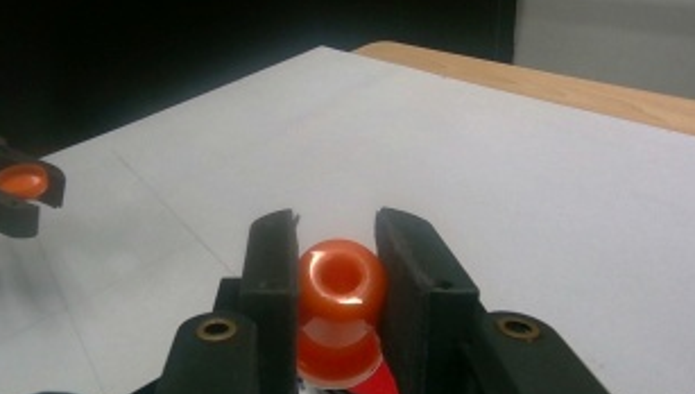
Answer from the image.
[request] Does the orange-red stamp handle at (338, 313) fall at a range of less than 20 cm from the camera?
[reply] Yes.
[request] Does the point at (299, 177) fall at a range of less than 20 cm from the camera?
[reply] No.
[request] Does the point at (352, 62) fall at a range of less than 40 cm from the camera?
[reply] No.
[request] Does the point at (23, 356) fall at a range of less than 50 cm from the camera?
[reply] Yes.
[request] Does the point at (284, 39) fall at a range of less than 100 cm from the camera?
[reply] Yes.
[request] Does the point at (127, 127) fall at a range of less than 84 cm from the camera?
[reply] Yes.
